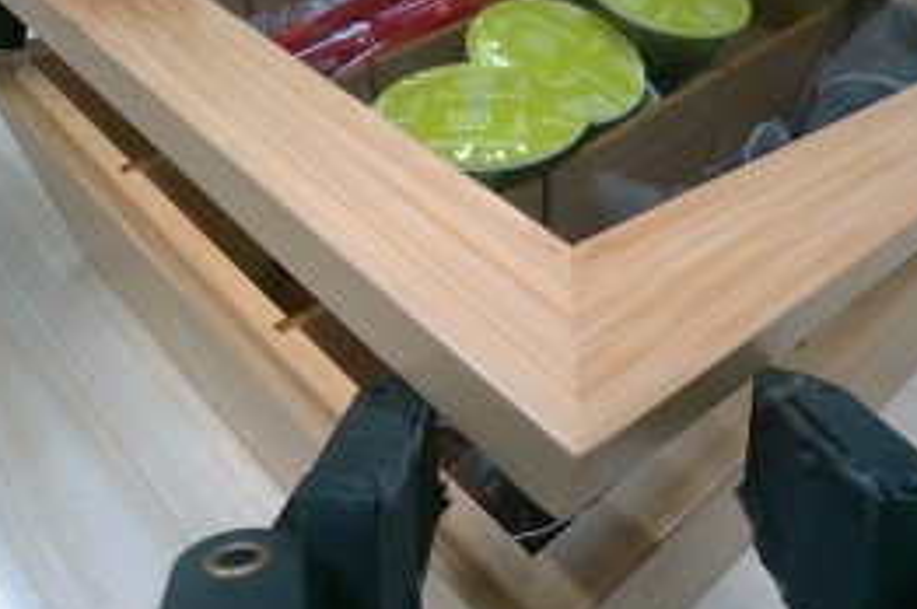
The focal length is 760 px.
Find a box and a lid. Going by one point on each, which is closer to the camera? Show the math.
Box: pixel (313, 260), depth ~ 9.7 cm
Lid: pixel (537, 33), depth ~ 22.0 cm
Depths: 9.7 < 22.0
Answer: box
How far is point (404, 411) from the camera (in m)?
0.086
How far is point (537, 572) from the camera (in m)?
0.101
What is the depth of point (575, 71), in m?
0.215
